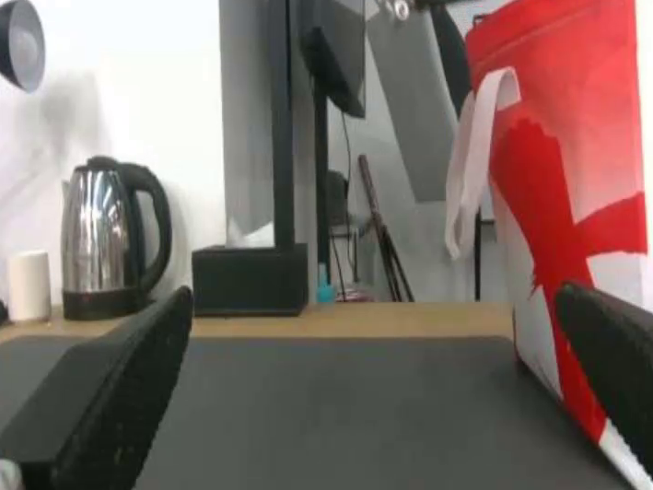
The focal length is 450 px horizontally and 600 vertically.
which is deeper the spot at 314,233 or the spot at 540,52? The spot at 314,233
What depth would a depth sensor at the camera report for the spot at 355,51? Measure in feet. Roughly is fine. About 4 feet
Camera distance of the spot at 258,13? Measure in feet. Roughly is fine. About 4 feet
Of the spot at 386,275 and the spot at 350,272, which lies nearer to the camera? The spot at 350,272
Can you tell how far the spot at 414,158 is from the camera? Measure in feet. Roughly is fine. About 7 feet
